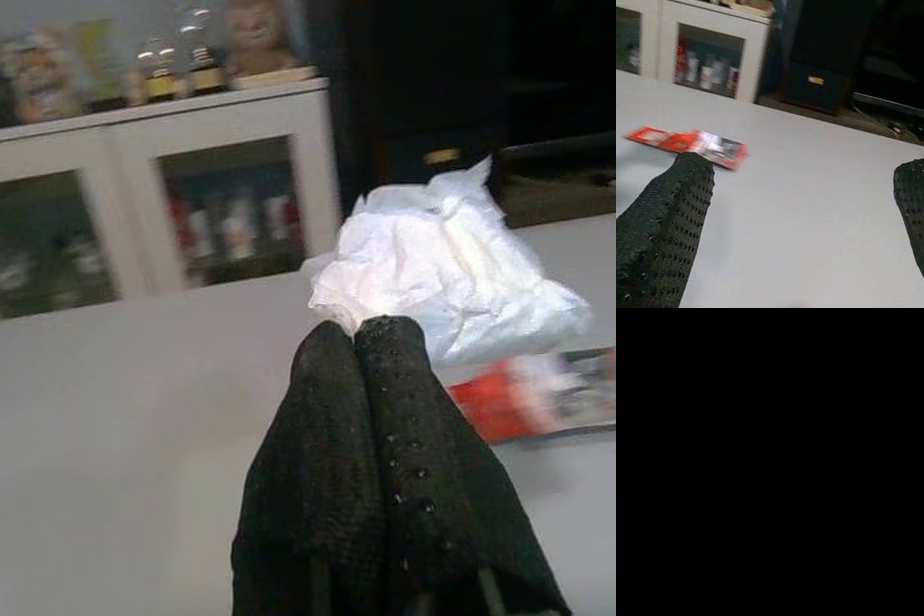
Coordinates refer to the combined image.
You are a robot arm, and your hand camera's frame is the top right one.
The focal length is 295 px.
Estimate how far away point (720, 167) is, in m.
0.36
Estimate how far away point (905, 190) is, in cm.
9.6
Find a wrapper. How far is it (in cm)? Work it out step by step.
Pixel: (687, 140)
Endpoints: (641, 128), (744, 158)
Apparent size = √((744 − 641)² + (158 − 128)²) = 107 px
Actual size ≈ 14.9 cm
Distance from the camera = focal length × actual size ÷ apparent size = 295 × 14.9 ÷ 107 = 41.1 cm
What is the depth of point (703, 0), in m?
1.18
